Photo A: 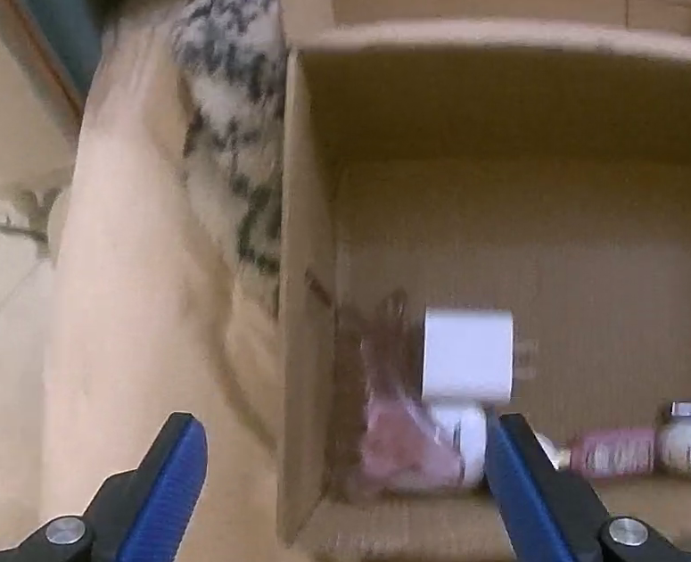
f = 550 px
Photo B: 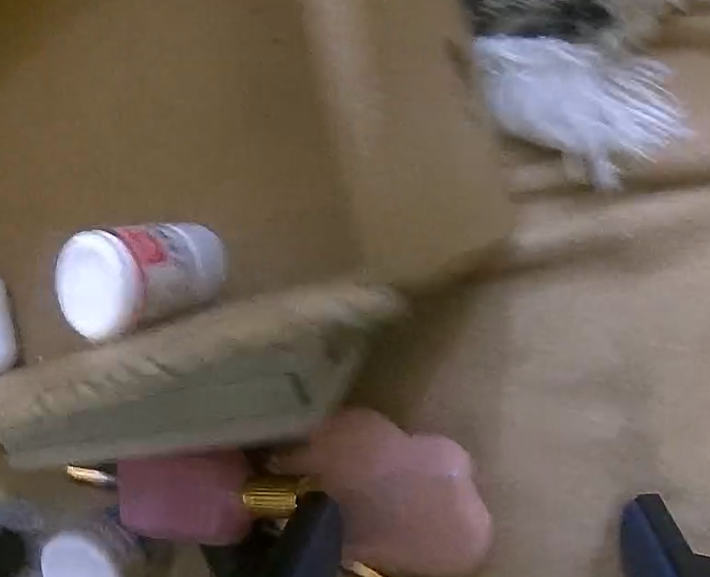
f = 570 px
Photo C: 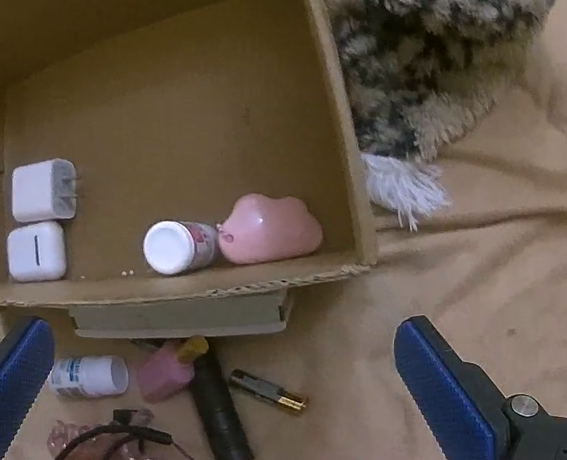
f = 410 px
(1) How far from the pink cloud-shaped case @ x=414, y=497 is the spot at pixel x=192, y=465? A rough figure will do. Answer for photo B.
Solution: 56mm.
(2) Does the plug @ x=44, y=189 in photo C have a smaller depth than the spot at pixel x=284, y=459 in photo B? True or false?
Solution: False.
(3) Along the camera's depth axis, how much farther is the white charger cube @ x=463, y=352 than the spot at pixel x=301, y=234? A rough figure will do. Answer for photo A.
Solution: 43mm.
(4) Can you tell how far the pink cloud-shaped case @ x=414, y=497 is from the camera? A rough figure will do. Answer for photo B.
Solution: 113mm.
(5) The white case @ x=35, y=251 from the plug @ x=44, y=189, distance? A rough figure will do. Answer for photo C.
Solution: 45mm.
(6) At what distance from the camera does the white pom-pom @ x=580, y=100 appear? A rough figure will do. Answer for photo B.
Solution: 119mm.
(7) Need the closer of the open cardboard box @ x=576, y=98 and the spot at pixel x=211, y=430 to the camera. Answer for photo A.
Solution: The open cardboard box @ x=576, y=98.
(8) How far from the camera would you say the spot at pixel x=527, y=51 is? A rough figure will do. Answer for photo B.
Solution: 125mm.
